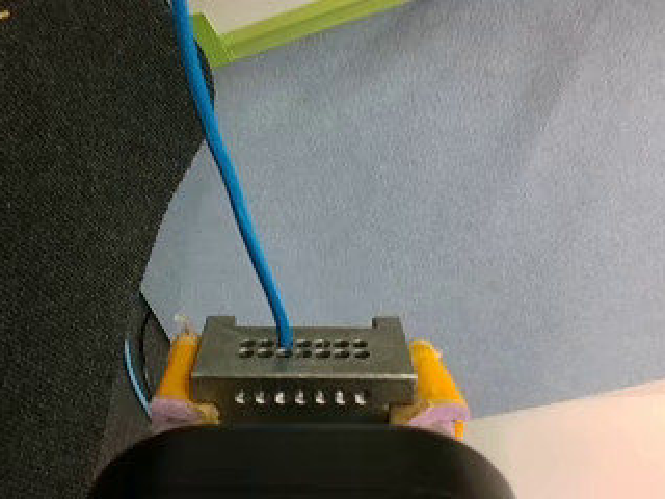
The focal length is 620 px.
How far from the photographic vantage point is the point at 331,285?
0.704 meters

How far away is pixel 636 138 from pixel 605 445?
0.483 meters

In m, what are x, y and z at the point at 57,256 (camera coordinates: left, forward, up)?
(0.182, 0.405, -0.005)

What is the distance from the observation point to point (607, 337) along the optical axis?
0.712m

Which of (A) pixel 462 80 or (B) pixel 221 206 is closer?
(A) pixel 462 80

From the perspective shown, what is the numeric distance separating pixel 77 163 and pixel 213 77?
16.2 centimetres

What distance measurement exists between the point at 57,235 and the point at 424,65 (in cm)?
35.7

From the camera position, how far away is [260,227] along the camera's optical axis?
67.6 cm

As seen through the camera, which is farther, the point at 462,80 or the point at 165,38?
the point at 462,80

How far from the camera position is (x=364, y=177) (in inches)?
25.23

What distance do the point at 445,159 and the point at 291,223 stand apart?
172mm

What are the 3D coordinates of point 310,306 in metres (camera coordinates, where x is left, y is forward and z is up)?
(0.025, 0.721, -0.066)

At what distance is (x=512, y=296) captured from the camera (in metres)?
0.695

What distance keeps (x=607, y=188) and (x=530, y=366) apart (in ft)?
0.745

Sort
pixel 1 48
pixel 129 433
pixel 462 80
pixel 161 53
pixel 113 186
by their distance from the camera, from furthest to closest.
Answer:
pixel 129 433 > pixel 462 80 > pixel 161 53 > pixel 113 186 > pixel 1 48

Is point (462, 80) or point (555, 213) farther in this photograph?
point (555, 213)

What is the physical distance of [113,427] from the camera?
66.2cm

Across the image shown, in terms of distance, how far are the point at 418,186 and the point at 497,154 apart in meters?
0.080

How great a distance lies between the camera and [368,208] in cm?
65.7

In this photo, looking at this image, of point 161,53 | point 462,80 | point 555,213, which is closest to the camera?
point 161,53

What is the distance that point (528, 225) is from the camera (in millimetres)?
654

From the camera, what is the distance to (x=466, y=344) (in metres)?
0.728

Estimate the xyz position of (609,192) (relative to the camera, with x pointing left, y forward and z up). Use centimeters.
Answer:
(-27.0, 63.1, 5.5)
